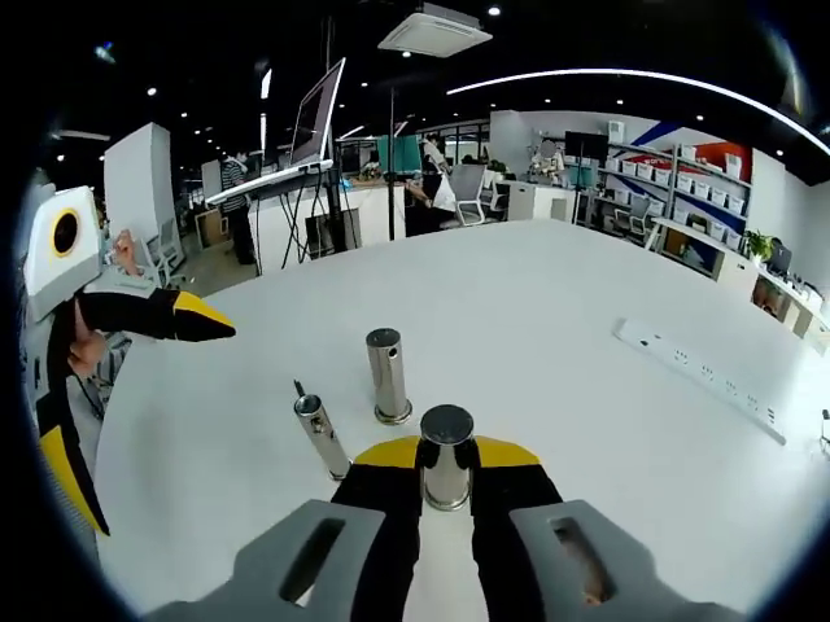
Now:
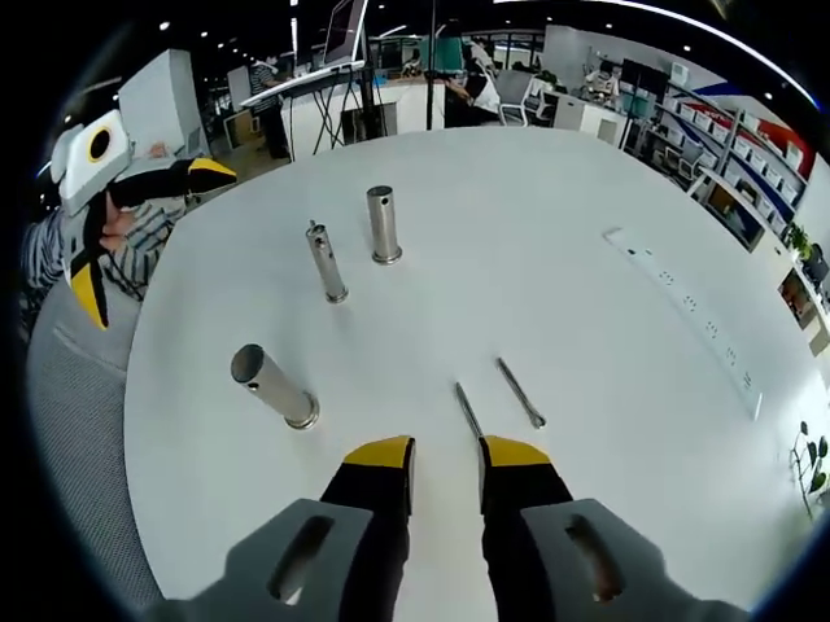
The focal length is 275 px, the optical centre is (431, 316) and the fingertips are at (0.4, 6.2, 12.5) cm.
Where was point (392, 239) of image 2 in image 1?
[400, 391]
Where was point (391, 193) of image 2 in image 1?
[398, 341]
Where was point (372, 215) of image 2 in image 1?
[375, 366]
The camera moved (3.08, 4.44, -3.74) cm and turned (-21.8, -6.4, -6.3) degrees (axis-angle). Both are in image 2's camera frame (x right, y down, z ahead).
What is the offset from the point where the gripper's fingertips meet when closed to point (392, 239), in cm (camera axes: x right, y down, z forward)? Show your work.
Same point in image 1: (400, 391)
Lens distortion: too large to triangulate
Depth ≈ 21.6 cm
Right of the camera ≈ -3.2 cm
Down from the camera ≈ -6.3 cm
From the fingertips = (right, down, depth) - fingertips = (-3.2, -6.3, 21.6) - (0.4, 6.2, 12.5) = (-3.6, -12.5, 9.1) cm
Would closing now pinch that exact spot? no
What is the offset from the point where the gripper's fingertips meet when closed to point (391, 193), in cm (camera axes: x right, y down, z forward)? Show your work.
Same point in image 1: (398, 341)
Lens distortion: too large to triangulate
Depth ≈ 18.5 cm
Right of the camera ≈ -3.0 cm
Down from the camera ≈ -9.0 cm
From the fingertips = (right, down, depth) - fingertips = (-3.0, -9.0, 18.5) - (0.4, 6.2, 12.5) = (-3.4, -15.2, 6.0) cm
Would closing now pinch that exact spot? no
